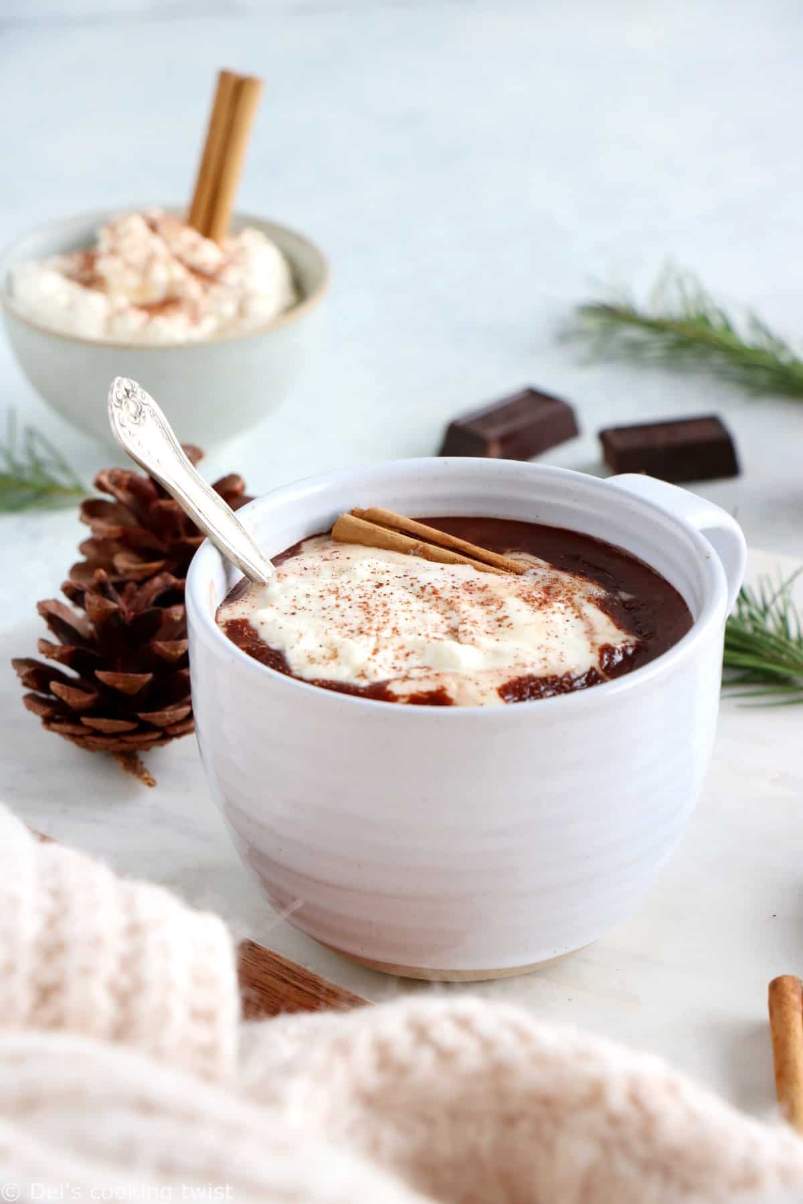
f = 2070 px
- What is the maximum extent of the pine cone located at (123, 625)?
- 0.07m
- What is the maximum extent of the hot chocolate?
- 0.09m
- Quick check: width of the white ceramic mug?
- 0.11m
